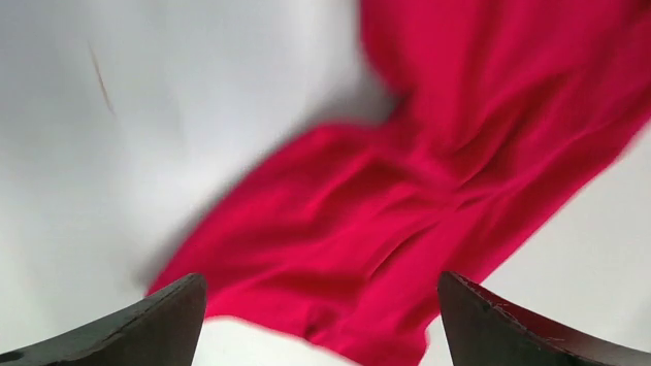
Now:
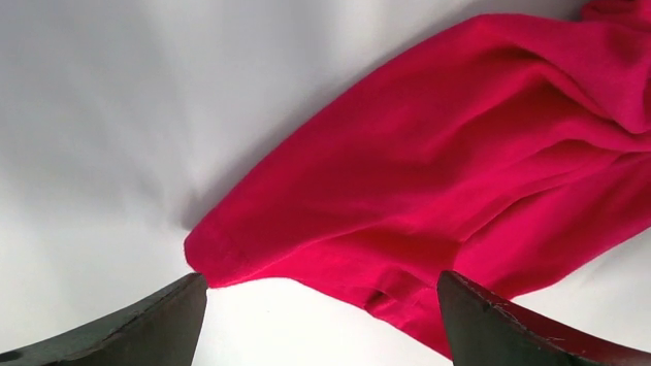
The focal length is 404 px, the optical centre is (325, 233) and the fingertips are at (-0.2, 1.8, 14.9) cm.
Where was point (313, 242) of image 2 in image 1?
[245, 285]
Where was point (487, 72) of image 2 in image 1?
[335, 159]
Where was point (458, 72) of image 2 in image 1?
[315, 160]
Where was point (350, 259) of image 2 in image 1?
[278, 299]
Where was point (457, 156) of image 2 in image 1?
[328, 215]
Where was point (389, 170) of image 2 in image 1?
[284, 229]
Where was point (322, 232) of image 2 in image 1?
[249, 277]
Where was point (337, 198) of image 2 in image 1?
[250, 253]
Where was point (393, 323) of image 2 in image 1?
[333, 349]
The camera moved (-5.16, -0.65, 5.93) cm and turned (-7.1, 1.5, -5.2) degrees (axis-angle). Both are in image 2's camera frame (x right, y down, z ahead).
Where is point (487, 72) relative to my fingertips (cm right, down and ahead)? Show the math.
Match in image 1: (335, 159)
Lens distortion: small
Without the rotation = (335, 159) rotated by (7.1, -1.5, 5.2) degrees = (334, 107)
Disparity in x = 334 - 487 = -153 px
Pixels from centre = 334 - 325 = 9 px
Depth = (focal length * move right - pixels from centre * move ahead) / disparity = (404 * (-5.16) - 9 * 5.93) / (-153) = (-2084.64 - 53.37) / (-153) = -2138.01 / (-153) = 14.0 cm
Right of the camera = (x - centre x) * depth / focal length = (487 - 325) * 14.0 / 404 = 5.6 cm
Down from the camera = (y - centre y) * depth / focal length = (72 - 233) * 14.0 / 404 = -5.6 cm
Offset = (right, down, depth) - fingertips = (5.6, -5.6, 14.0) - (-0.2, 1.8, 14.9) = (5.8, -7.4, -0.9) cm
Between the fingers? no
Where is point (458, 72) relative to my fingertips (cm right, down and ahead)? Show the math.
Match in image 1: (315, 160)
Lens distortion: small
Without the rotation = (315, 160) rotated by (7.1, -1.5, 5.2) degrees = (313, 106)
Disparity in x = 313 - 458 = -145 px
Pixels from centre = 313 - 325 = -12 px
Depth = (focal length * move right - pixels from centre * move ahead) / disparity = (404 * (-5.16) - (-12) * 5.93) / (-145) = (-2084.64 - (-71.16)) / (-145) = -2013.48 / (-145) = 13.9 cm
Right of the camera = (x - centre x) * depth / focal length = (458 - 325) * 13.9 / 404 = 4.6 cm
Down from the camera = (y - centre y) * depth / focal length = (72 - 233) * 13.9 / 404 = -5.5 cm
Offset = (right, down, depth) - fingertips = (4.6, -5.5, 13.9) - (-0.2, 1.8, 14.9) = (4.8, -7.3, -1.0) cm
Between the fingers? no
